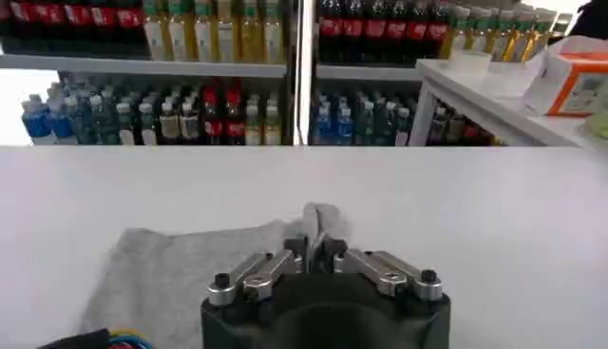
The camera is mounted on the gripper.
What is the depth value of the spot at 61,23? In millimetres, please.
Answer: About 889 millimetres
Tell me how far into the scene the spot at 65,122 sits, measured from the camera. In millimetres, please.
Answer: About 962 millimetres
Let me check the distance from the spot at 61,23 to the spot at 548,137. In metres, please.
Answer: About 1.202 metres
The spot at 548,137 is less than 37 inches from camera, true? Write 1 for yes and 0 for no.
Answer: 1
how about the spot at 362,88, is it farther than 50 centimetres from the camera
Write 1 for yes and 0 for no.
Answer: 1
